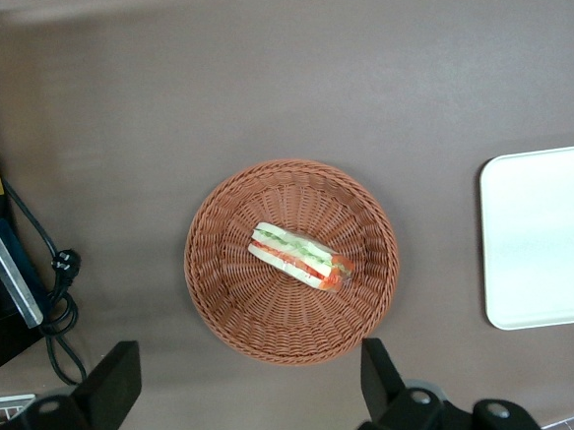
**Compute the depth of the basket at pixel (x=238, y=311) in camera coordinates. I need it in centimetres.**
58

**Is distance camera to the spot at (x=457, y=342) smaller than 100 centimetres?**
yes

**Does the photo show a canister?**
no

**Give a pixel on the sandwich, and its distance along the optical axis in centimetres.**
(x=301, y=256), 47 centimetres

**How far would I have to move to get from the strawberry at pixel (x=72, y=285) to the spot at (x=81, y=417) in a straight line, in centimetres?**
not in the image

